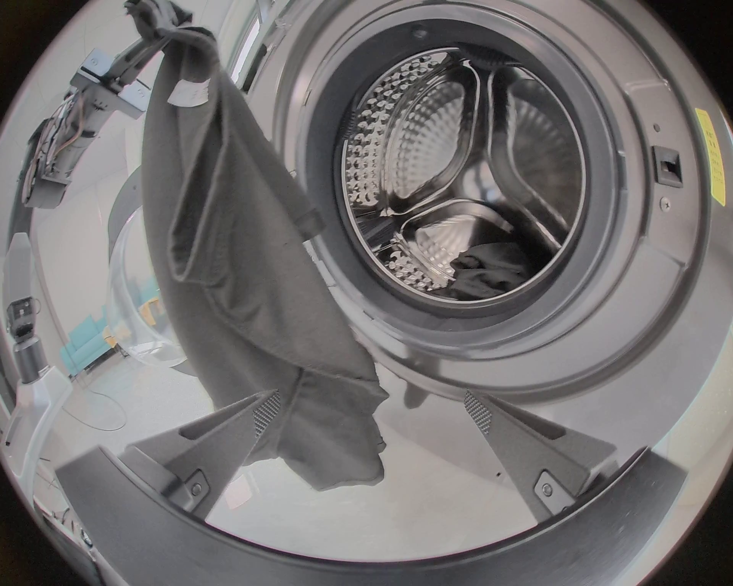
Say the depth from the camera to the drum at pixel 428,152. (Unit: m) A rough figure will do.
0.37
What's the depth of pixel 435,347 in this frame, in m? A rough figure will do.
0.20
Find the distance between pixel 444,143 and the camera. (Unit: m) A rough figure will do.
0.34
